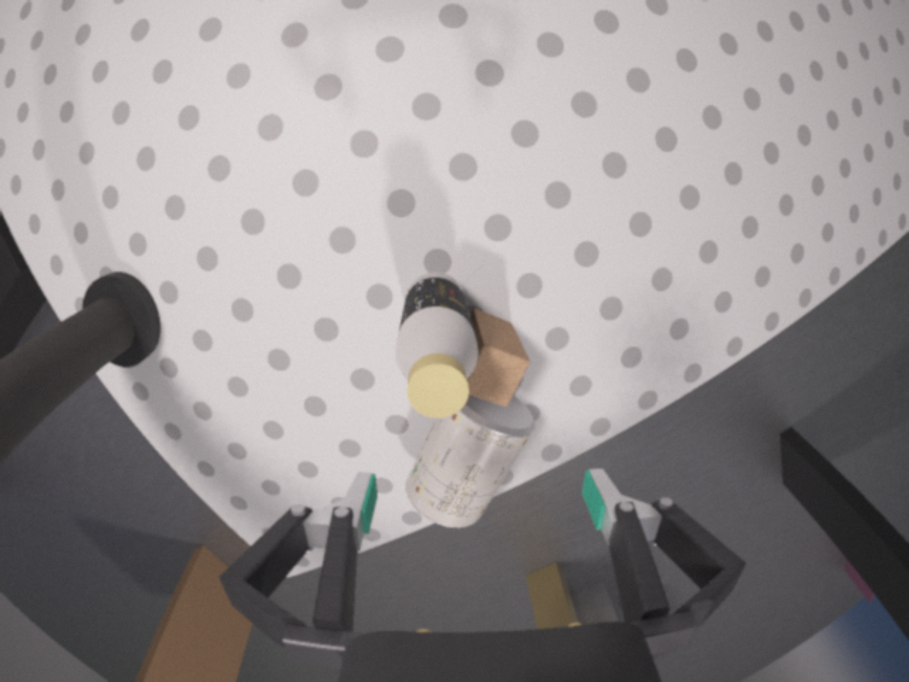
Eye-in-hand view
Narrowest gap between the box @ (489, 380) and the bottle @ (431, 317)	0.006 m
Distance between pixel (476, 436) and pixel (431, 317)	0.112 m
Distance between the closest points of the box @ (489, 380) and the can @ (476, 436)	0.018 m
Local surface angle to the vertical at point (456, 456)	59 degrees
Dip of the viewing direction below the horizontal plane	67 degrees
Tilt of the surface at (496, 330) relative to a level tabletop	90 degrees
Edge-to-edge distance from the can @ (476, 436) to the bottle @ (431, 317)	0.037 m
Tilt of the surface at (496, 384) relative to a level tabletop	0 degrees
